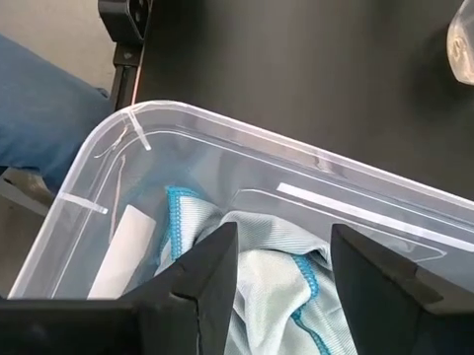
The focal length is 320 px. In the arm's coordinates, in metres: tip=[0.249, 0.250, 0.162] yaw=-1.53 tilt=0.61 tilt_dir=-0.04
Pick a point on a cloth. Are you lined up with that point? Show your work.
Cloth: pixel (276, 256)
Going straight down, the gripper lands at: (266, 245)
Offset right in the picture ≈ 0.007 m
Offset up in the picture ≈ -0.007 m
Picture right, in the arm's axes = (cos(yaw), sin(yaw)) = (cos(-1.53), sin(-1.53)) = (0.041, -0.999)
Picture up, in the arm's axes = (-sin(yaw), cos(yaw)) = (0.999, 0.041)
Move = offset right × picture right + offset up × picture up = 0.007 × (0.041, -0.999) + (-0.007) × (0.999, 0.041) = (-0.007, -0.007) m
Goal = tip + move = (0.249, 0.250) + (-0.007, -0.007) = (0.242, 0.243) m
Distance to move = √((-0.007)² + (-0.007)²) = 0.010 m
Lined up (within 0.02 m)? 0.010 < 0.02, so yes
